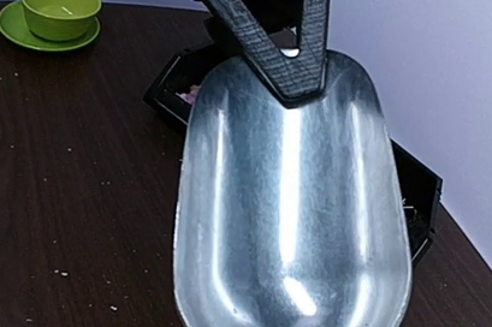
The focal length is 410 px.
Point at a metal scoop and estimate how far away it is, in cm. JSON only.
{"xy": [294, 247], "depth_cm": 10.8}
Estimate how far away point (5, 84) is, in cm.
38.7
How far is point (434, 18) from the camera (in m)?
0.644
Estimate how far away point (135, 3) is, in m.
0.685
